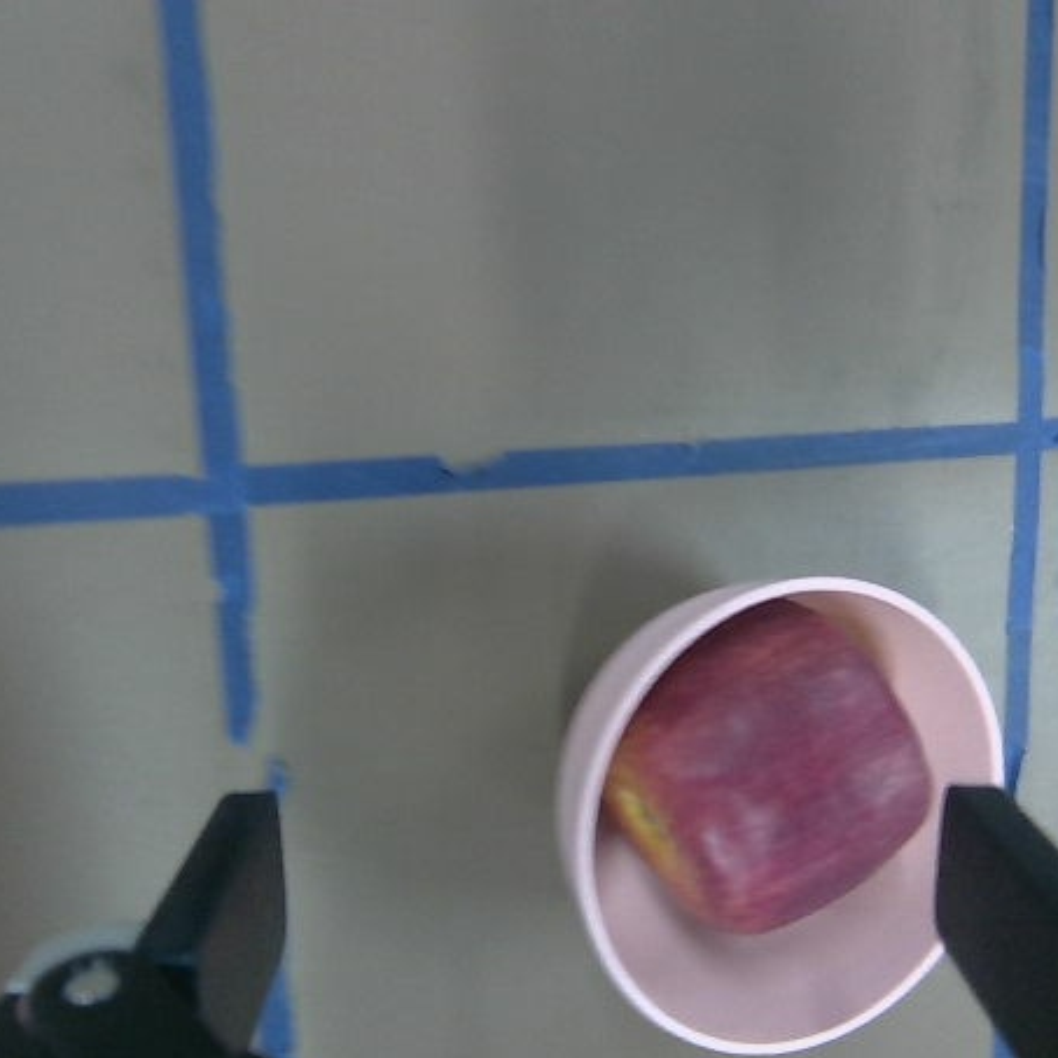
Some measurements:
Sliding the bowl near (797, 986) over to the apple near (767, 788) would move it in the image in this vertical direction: up.
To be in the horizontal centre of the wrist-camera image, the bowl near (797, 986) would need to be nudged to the left.
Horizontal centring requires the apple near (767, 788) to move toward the left.
